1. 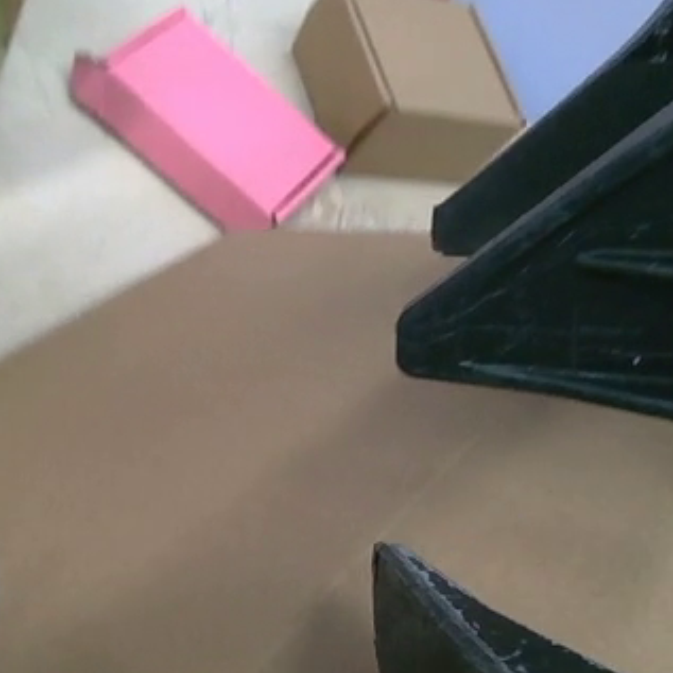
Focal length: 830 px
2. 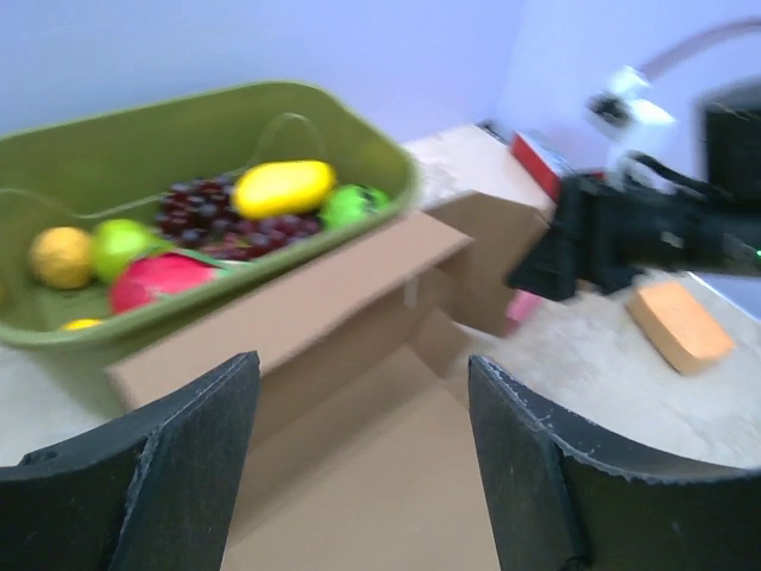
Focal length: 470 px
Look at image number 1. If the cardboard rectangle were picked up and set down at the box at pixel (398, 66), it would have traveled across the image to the right.
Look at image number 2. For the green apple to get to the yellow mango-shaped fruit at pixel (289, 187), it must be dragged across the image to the right.
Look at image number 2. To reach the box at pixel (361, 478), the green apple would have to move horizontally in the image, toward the right.
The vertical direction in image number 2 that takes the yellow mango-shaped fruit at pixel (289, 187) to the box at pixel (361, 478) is down.
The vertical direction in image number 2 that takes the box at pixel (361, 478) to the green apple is up.
